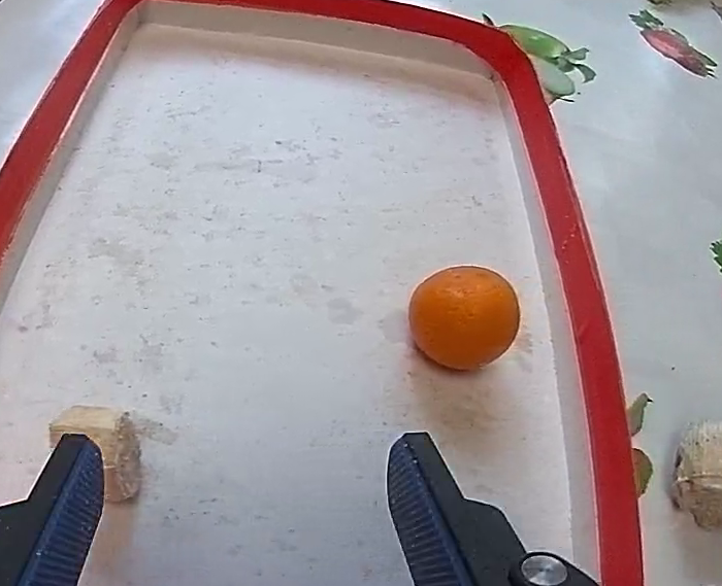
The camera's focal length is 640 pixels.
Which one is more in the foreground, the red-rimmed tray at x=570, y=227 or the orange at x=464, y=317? The orange is the nearer one.
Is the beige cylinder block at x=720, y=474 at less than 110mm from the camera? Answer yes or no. no
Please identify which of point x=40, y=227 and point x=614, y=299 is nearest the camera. point x=40, y=227
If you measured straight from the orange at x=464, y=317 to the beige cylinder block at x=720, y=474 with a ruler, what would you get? Around 103mm.
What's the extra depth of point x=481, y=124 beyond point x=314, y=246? by 70mm
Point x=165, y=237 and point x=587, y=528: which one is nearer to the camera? It looks like point x=587, y=528 is nearer.
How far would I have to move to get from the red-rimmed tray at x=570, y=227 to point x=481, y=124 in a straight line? I'd say 88mm.
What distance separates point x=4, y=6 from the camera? About 257mm from the camera.
